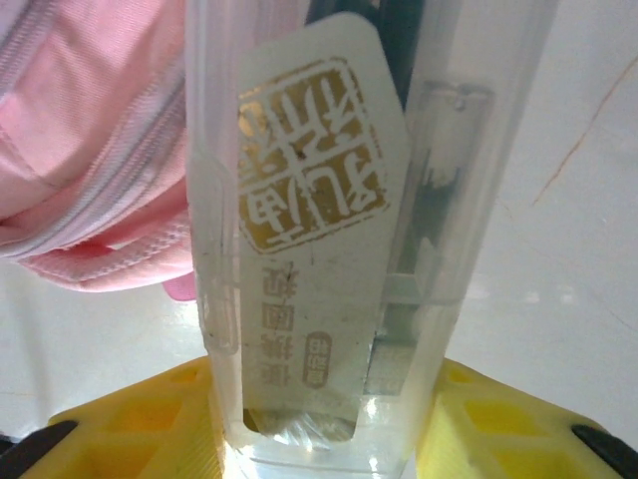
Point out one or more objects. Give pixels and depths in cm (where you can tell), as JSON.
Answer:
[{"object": "clear plastic case", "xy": [329, 250]}, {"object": "white label", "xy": [308, 300], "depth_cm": 7.1}]

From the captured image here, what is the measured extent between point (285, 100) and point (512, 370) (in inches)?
7.31

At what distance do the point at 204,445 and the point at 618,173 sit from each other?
169mm

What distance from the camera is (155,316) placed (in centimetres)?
25.1

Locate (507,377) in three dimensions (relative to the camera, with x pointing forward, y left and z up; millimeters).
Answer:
(192, -95, -69)

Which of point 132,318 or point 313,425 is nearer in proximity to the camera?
point 313,425

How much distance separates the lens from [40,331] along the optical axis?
0.294 meters

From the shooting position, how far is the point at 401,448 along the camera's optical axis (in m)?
0.082

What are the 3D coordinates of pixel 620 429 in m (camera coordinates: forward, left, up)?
(0.183, -0.144, -0.090)

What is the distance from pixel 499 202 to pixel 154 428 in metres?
0.151

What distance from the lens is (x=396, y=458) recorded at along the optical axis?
0.083 m

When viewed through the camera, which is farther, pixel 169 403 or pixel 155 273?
pixel 155 273

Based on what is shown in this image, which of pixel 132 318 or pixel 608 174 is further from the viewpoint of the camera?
pixel 132 318

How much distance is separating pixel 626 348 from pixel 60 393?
0.383 m

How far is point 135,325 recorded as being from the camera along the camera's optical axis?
0.260 meters

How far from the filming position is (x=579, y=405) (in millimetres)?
185

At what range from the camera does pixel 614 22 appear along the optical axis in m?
0.134

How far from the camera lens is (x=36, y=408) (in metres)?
0.335
